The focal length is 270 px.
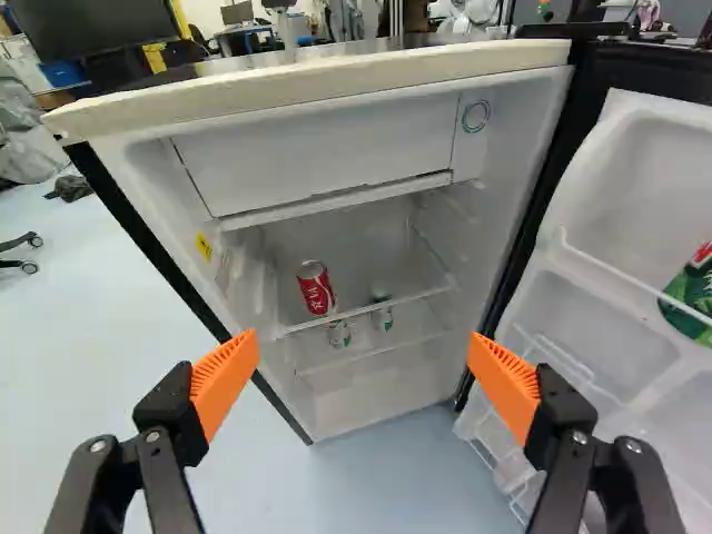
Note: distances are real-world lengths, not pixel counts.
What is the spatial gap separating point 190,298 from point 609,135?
0.45 m

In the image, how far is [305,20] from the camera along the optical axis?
19.339 feet

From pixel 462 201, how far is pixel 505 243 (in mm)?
126

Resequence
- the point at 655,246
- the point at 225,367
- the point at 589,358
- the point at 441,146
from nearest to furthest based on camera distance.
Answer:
the point at 225,367, the point at 655,246, the point at 589,358, the point at 441,146

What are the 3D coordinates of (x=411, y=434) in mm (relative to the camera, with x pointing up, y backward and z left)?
(-412, -699, -113)

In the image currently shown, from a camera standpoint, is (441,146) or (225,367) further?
(441,146)

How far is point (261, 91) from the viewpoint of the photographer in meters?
0.20

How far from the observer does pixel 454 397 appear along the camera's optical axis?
743 millimetres

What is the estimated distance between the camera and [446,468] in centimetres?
64.0

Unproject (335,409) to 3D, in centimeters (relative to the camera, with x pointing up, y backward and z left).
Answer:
(-35.7, -72.1, 9.0)

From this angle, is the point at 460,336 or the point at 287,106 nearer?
the point at 287,106

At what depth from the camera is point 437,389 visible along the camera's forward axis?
0.74 meters

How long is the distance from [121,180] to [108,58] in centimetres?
430.4

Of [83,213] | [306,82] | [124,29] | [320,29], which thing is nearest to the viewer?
[306,82]

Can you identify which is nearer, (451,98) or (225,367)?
(225,367)

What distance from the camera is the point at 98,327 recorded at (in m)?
1.07

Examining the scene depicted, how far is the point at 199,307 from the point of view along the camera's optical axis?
1.053 ft

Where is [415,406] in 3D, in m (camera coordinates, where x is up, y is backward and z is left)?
(-0.352, -0.729, -0.130)

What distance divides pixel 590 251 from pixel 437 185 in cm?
21.1

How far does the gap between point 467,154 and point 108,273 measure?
69.90 inches

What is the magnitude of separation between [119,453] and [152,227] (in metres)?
0.22

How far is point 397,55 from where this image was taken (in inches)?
8.05

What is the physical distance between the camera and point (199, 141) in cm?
26.9
